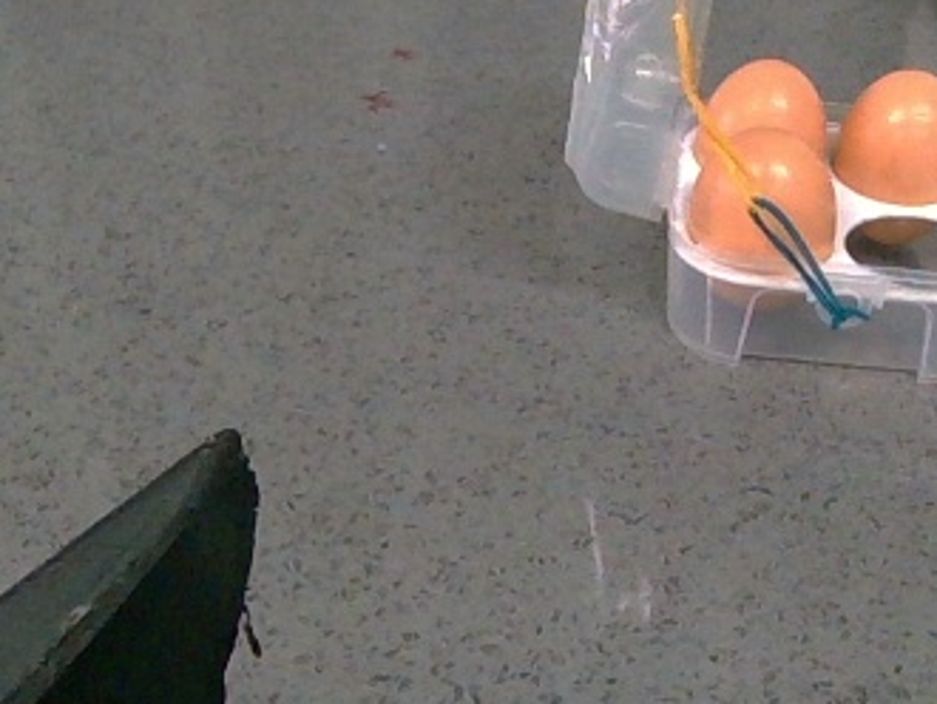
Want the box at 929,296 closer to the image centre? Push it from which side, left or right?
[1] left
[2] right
2

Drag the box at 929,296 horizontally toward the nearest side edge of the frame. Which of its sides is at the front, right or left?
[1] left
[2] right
2

